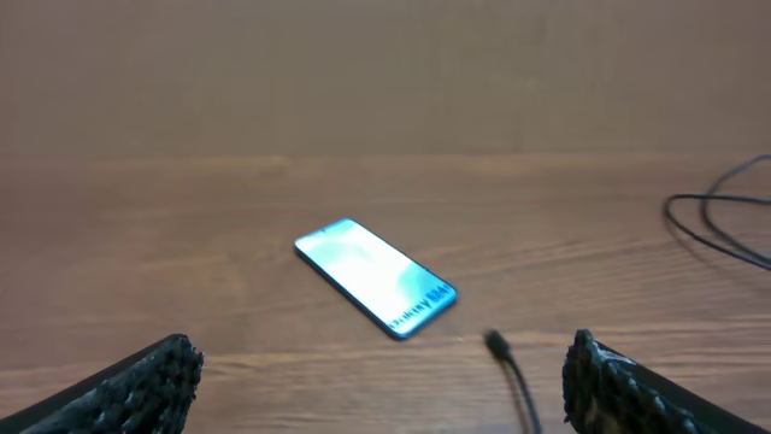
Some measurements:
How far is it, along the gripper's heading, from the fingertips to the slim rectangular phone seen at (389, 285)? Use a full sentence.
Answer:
Measured along the approach axis, the fingertips are short of the slim rectangular phone seen at (389, 285) by 21 centimetres.
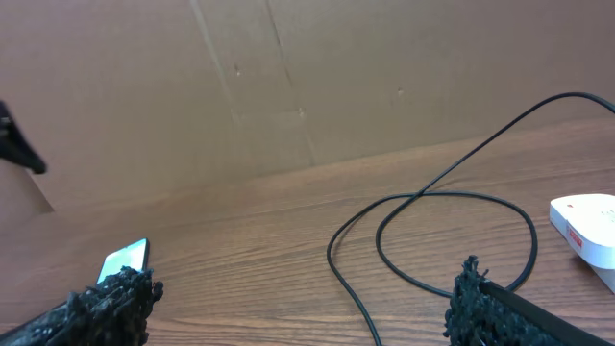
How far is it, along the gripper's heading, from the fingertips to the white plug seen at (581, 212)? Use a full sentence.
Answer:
Measured along the approach axis, the fingertips are short of the white plug seen at (581, 212) by 18 centimetres.
